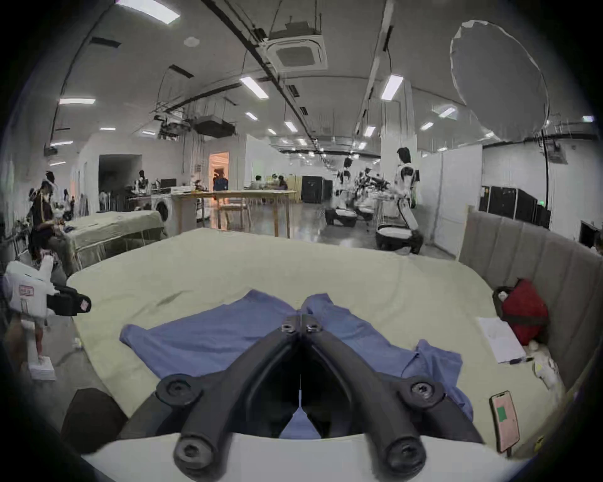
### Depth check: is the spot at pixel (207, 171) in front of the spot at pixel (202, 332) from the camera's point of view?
Nope

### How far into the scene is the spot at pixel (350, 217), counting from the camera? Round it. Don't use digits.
Three hundred eighty-one centimetres

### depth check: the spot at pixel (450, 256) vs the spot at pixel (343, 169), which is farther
The spot at pixel (343, 169)

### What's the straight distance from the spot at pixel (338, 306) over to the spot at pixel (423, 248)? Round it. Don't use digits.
Two hundred ninety-one centimetres

